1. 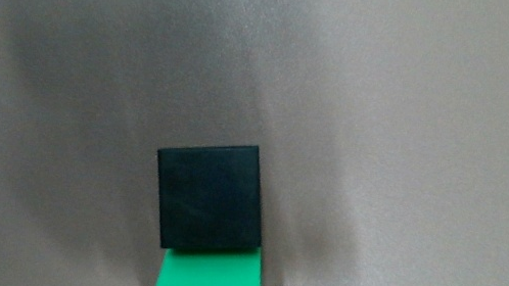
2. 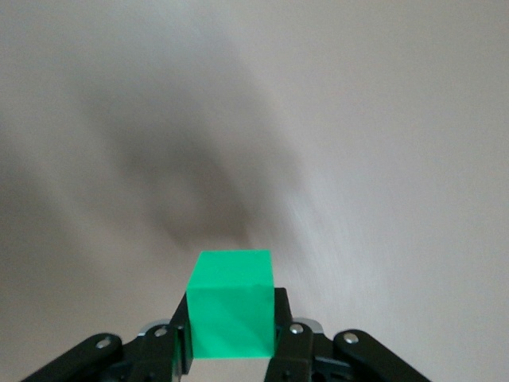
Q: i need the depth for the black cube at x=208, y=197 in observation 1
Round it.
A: Approx. 13 centimeters.
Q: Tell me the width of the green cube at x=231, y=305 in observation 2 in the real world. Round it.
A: Approx. 4 centimeters.
